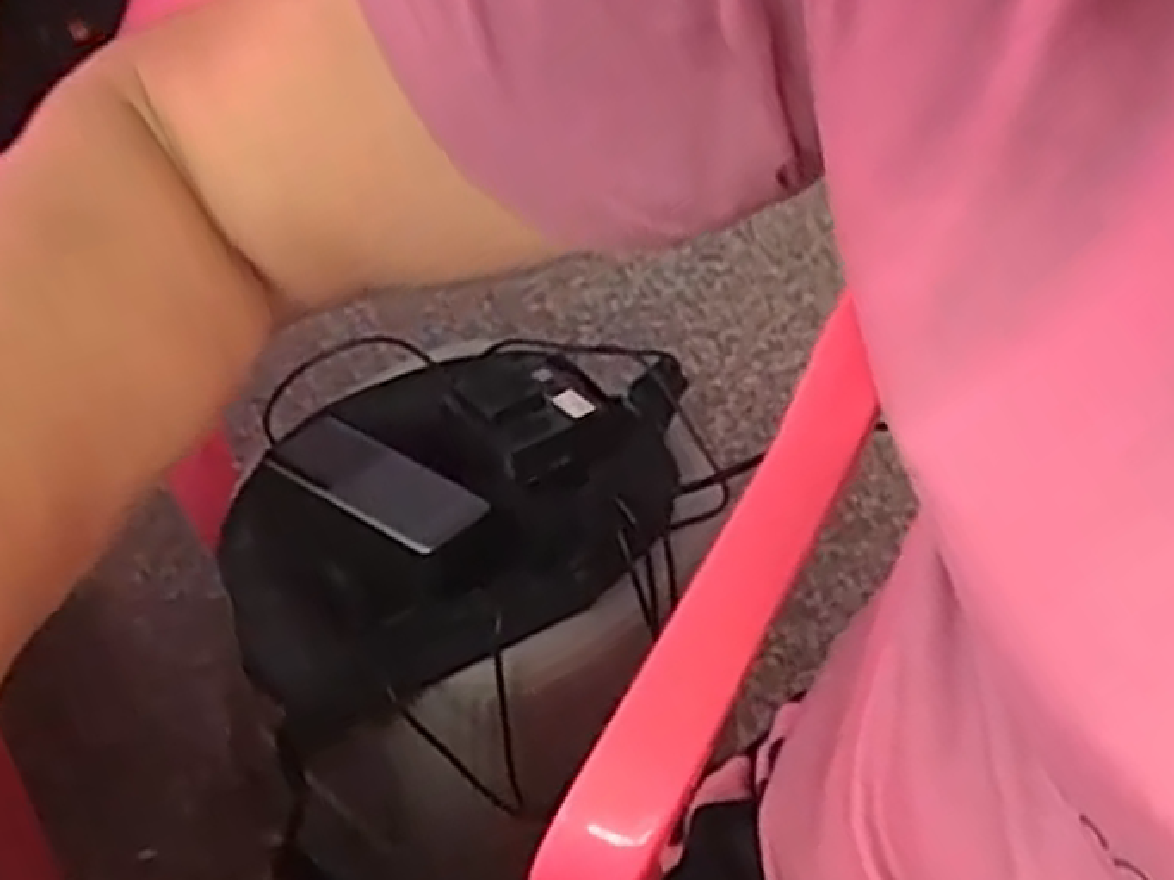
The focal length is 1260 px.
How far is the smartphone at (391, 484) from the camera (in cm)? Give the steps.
Edges: (290, 434), (462, 533)
Real size across the line of sight: about 10.9 cm
Size in the image = sqrt((462 - 290)^2 + (533 - 434)^2) = 198 px
Distance from the camera = focal length * real size / size in the image = 1260 * 10.9 / 198 = 69.4 cm
